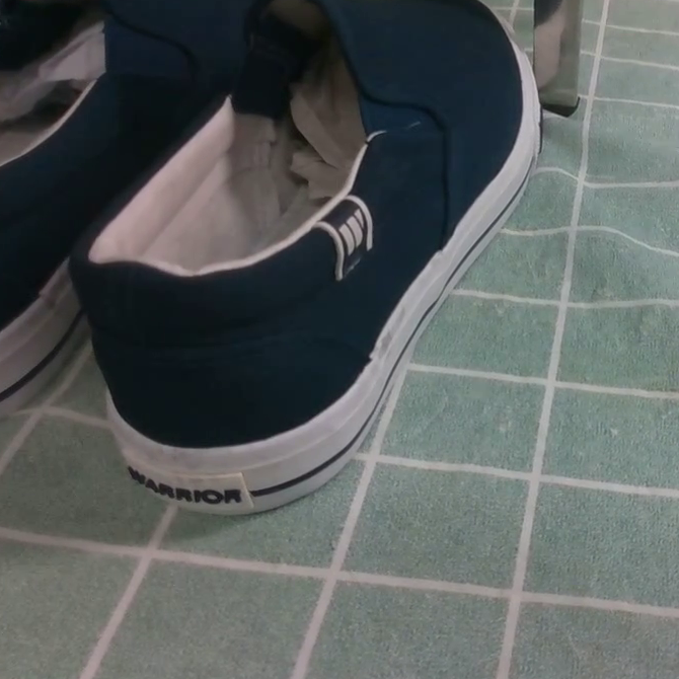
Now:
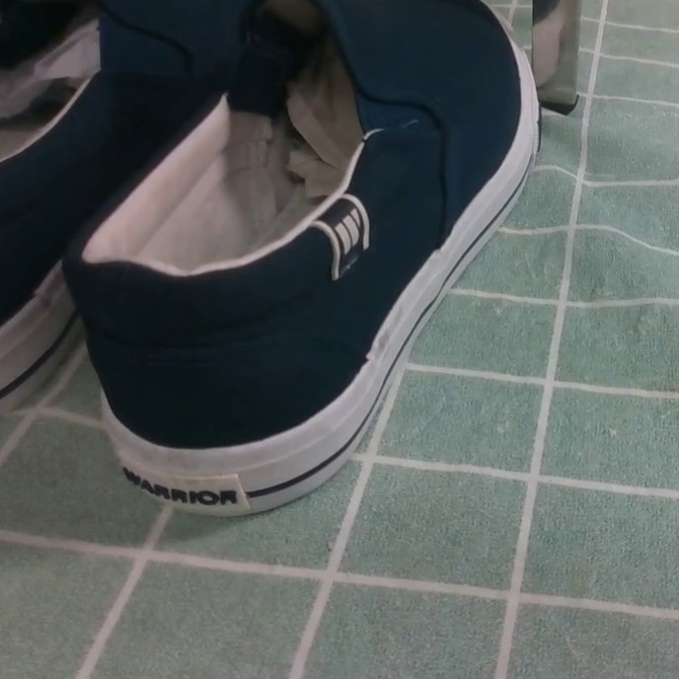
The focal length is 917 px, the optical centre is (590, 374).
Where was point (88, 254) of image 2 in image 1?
[94, 255]
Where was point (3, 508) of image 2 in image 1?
[8, 507]
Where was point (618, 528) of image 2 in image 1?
[620, 527]
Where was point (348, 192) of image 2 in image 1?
[351, 193]
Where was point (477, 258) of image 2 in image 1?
[479, 259]
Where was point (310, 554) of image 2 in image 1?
[314, 553]
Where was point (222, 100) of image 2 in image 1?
[226, 102]
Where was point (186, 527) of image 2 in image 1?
[190, 526]
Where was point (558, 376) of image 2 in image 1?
[560, 376]
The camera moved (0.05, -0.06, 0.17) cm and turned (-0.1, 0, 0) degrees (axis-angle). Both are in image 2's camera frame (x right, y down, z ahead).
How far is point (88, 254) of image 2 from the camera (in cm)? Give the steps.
Match in image 1: (94, 255)
Lens distortion: small
Without the rotation = (94, 255) rotated by (0.1, 0, 0) degrees = (94, 253)
Shift in x = 94 - 88 = 6 px, too small to triangulate
Depth by eye ≈ 21.9 cm
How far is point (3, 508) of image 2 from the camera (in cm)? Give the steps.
Match in image 1: (8, 507)
Lens distortion: small
Without the rotation = (8, 507) rotated by (0.1, 0, 0) degrees = (8, 505)
Shift in x = 8 - 3 = 5 px, too small to triangulate
Depth by eye ≈ 24.8 cm
